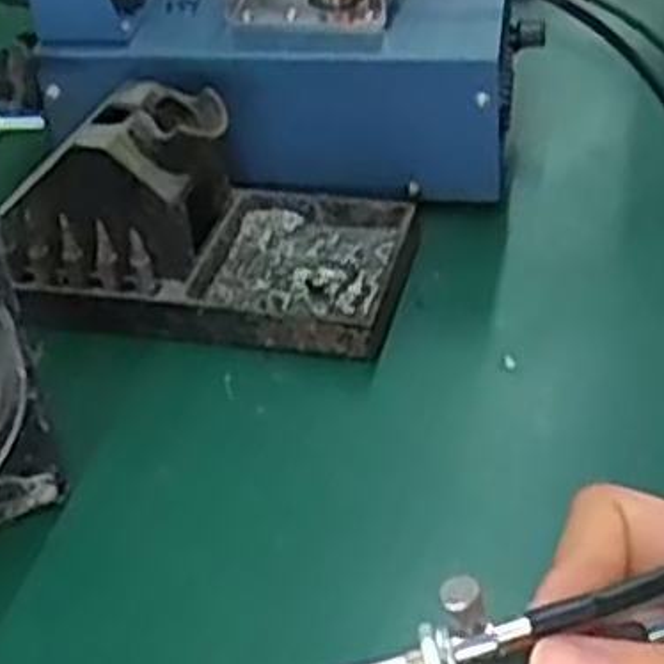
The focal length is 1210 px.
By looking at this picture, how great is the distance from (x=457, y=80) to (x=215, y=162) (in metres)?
0.095

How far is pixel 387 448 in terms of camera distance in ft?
1.263

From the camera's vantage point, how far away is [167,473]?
381 mm

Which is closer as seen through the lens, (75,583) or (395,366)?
(75,583)

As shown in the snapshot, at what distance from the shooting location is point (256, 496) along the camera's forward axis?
0.372 meters

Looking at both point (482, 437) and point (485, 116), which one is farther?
point (485, 116)

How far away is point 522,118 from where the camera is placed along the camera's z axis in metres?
0.518

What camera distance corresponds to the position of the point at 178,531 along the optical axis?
1.193 ft

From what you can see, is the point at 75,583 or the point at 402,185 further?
the point at 402,185

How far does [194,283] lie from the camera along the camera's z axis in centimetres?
43.8

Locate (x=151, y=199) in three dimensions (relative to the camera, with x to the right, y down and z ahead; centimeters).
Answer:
(-6.0, -4.5, 41.1)

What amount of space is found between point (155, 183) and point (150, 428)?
0.083m

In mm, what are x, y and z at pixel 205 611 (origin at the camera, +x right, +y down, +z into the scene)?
(-34, 75, 339)

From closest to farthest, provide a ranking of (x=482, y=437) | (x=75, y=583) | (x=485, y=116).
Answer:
1. (x=75, y=583)
2. (x=482, y=437)
3. (x=485, y=116)

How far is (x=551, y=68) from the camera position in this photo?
525 millimetres

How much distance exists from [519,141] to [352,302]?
5.44 inches

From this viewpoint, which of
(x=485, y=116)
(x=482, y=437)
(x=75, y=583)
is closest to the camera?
(x=75, y=583)

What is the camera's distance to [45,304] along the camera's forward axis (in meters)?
0.438

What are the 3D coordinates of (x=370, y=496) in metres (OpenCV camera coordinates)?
(0.012, 0.049, 0.372)

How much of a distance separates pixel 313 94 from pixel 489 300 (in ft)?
0.342

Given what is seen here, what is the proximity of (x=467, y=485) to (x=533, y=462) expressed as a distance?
2.3 cm

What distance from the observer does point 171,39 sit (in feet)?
1.552

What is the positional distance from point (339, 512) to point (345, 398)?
1.90 inches
